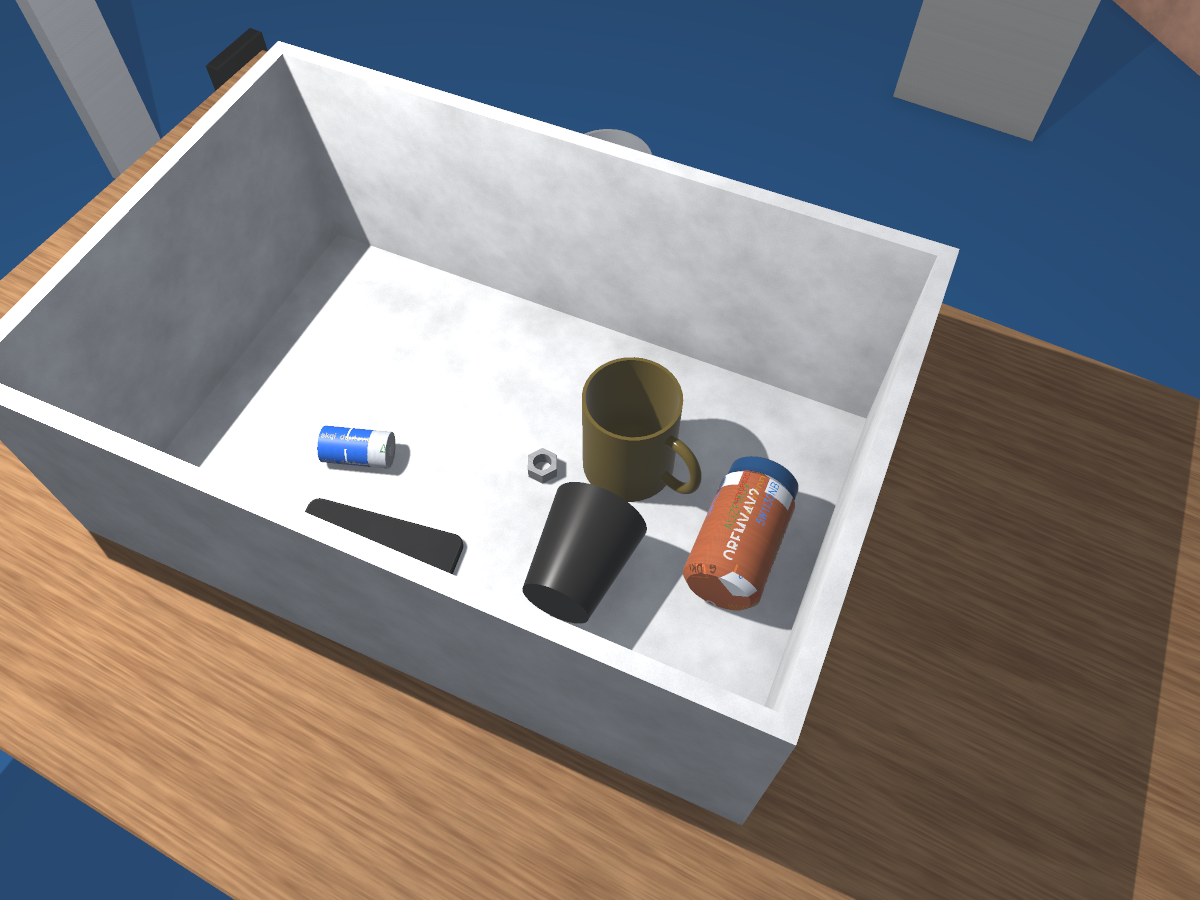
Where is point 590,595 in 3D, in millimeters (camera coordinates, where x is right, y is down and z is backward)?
(-7, 112, -740)

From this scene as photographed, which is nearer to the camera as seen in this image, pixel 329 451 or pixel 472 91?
pixel 329 451

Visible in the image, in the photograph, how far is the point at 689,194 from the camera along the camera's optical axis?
76.7 centimetres

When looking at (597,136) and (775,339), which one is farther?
(597,136)

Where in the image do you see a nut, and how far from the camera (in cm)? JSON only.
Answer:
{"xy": [542, 457], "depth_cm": 86.3}

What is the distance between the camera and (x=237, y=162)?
82.7 centimetres

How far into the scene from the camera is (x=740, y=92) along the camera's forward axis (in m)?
2.602

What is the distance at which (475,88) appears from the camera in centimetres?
260.2

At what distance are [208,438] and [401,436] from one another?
0.176m

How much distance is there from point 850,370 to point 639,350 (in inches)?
8.02

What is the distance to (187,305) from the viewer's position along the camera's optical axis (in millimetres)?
832

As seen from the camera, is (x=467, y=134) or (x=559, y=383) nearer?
(x=467, y=134)

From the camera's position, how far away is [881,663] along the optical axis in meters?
0.776

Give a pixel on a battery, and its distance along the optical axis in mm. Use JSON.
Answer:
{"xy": [356, 447], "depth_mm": 840}

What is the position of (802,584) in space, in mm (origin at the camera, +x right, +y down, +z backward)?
(170, 113, -808)

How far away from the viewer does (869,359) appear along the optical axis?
83.2 centimetres

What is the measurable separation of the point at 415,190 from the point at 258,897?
60.7cm

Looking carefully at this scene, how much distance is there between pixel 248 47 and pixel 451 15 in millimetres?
725

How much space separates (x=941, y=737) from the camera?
745 mm
